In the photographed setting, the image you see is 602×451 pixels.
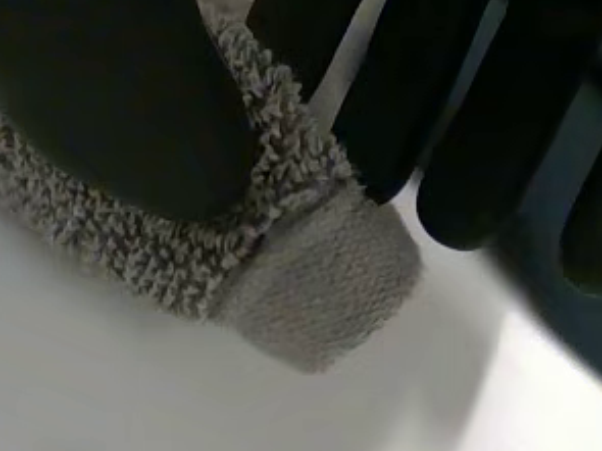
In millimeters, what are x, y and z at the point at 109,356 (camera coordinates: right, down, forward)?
(-33, 22, 139)

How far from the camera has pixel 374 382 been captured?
0.539 ft

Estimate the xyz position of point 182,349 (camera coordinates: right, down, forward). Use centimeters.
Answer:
(-2.1, 2.3, 14.6)

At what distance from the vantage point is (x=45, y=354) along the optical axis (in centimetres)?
13.4

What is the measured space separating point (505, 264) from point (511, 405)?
0.036m

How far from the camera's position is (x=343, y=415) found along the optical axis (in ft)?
0.516

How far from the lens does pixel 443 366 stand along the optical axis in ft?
0.575

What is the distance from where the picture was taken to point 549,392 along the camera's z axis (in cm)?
18.6

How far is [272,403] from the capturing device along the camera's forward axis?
15.1 centimetres

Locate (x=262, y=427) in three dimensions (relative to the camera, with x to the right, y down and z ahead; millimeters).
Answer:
(-7, 37, 147)

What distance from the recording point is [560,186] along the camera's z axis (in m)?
0.196

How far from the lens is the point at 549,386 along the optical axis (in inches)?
7.37

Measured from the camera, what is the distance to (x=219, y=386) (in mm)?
147
